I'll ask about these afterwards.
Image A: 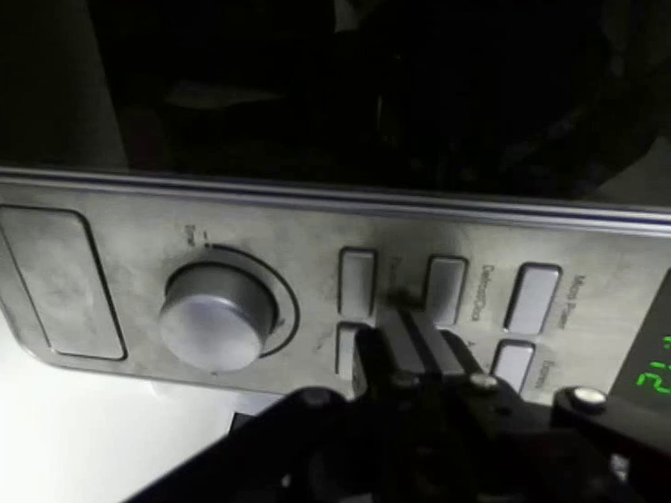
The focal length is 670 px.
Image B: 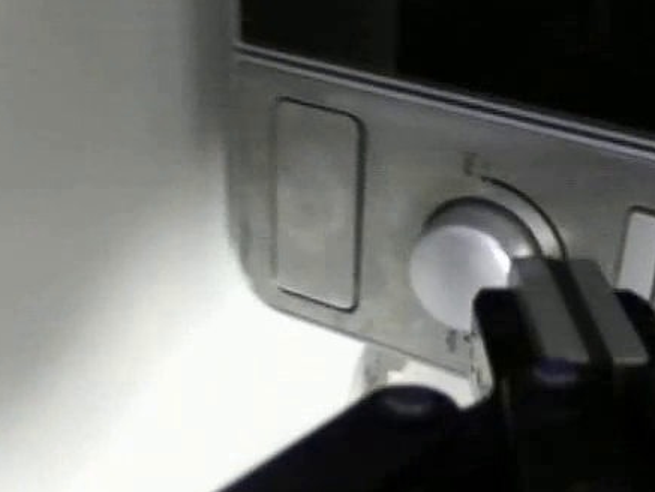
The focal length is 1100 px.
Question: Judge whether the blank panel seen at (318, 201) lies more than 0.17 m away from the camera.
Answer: Yes.

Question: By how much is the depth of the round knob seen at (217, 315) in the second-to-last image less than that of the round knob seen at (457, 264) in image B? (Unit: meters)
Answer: 0.080 m.

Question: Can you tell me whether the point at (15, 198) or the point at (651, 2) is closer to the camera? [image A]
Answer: The point at (651, 2).

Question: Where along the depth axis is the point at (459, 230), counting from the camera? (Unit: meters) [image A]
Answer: 0.153 m.

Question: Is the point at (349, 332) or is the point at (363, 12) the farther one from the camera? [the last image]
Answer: The point at (349, 332).

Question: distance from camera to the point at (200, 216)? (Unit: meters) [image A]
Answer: 0.161 m.

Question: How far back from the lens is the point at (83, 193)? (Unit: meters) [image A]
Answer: 0.161 m.

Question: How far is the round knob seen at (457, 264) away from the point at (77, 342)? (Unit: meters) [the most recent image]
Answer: 0.095 m.

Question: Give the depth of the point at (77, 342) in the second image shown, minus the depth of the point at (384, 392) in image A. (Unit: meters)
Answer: 0.151 m.

